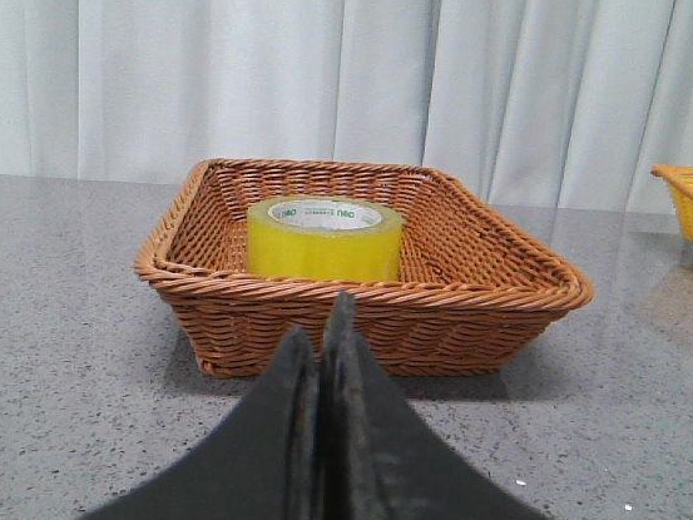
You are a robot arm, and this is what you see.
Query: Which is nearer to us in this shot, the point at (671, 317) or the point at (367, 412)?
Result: the point at (367, 412)
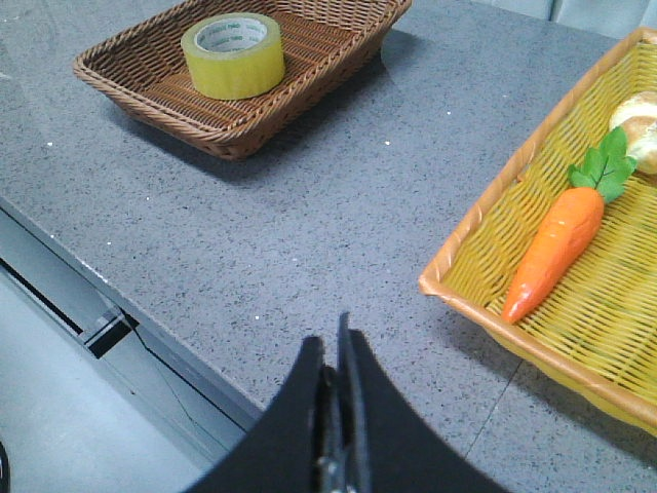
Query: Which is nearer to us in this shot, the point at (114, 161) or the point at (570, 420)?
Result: the point at (570, 420)
